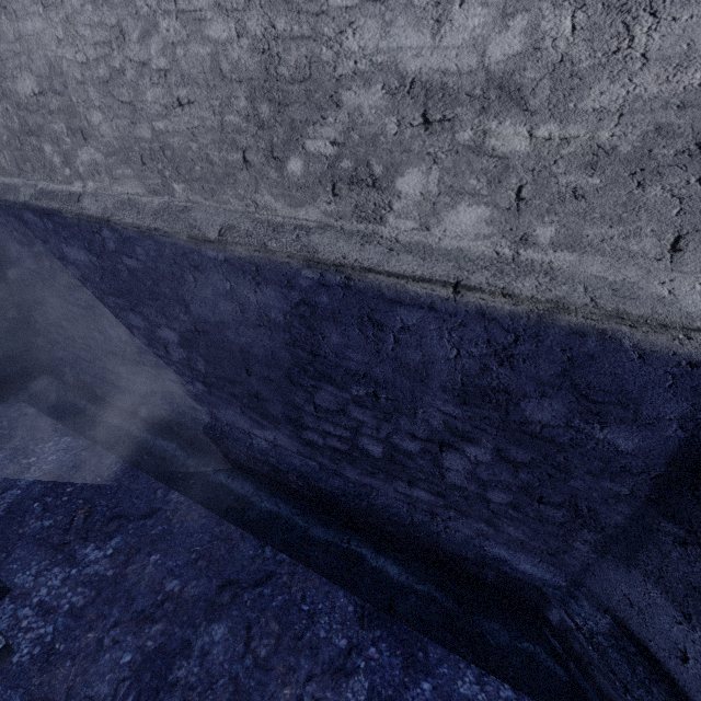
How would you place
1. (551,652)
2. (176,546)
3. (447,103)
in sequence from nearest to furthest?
(447,103) < (551,652) < (176,546)

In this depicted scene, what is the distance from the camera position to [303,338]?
241 centimetres

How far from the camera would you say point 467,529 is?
2.65 meters

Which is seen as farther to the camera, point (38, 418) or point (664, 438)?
point (38, 418)

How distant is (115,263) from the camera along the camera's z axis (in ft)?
9.89

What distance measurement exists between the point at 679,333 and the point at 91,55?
12.4 feet

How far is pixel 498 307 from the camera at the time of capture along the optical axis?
5.62 ft

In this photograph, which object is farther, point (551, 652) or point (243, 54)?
point (551, 652)

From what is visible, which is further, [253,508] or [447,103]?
[253,508]

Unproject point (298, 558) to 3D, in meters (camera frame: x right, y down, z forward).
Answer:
(-0.43, 1.72, 2.90)

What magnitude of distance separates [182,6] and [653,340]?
9.64 ft

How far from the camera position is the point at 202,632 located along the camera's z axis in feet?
8.08

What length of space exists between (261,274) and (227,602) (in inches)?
96.0

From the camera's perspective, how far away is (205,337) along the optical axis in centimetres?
291

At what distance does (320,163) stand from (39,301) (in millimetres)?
4015

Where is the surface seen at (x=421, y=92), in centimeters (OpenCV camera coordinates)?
(33, -119, 162)

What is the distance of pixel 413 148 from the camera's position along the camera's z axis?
1.74 meters

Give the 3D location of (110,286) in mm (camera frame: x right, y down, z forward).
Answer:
(-2208, -588, 3219)

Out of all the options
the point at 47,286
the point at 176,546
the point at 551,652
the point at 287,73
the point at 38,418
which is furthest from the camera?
the point at 38,418

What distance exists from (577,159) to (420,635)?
308 cm

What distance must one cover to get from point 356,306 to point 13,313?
15.5 ft

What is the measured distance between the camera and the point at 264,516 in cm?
320

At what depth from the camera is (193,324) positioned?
2.91 m
